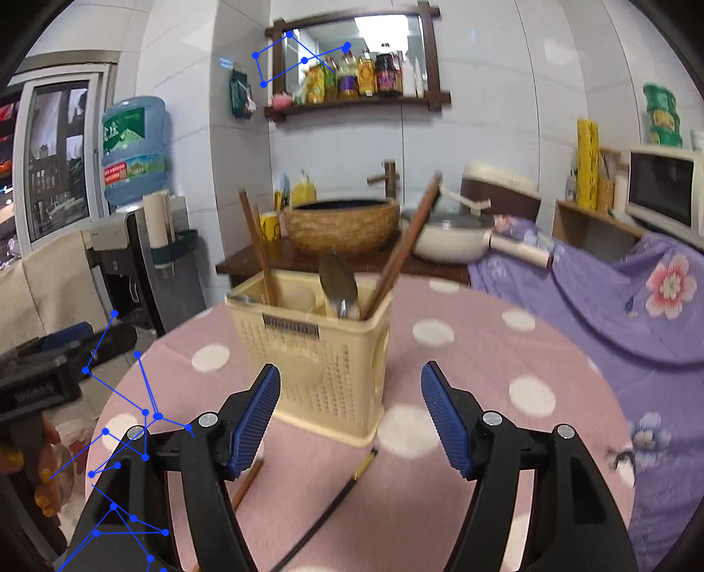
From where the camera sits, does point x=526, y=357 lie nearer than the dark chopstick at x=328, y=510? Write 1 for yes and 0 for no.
0

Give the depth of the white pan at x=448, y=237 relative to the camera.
646 mm

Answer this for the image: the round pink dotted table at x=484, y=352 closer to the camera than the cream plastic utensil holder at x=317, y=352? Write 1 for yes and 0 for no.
0

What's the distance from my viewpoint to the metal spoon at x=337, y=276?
223 mm

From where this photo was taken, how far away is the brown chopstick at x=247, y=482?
205 mm

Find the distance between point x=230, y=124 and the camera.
772 mm

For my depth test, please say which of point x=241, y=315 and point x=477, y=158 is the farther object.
point x=477, y=158

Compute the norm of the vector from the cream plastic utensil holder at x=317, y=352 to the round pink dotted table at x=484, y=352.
286 mm

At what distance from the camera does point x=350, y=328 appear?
181 mm

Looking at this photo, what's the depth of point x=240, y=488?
196 mm

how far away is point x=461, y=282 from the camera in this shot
643 mm

